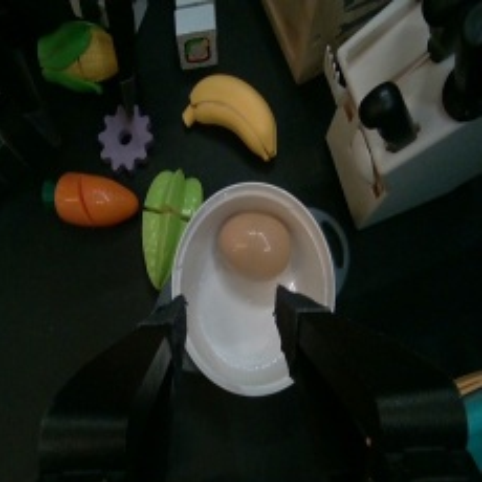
longest side of the egg: 5.5 cm
camera depth of the gear: 30.3 cm
the egg depth estimate: 25.1 cm
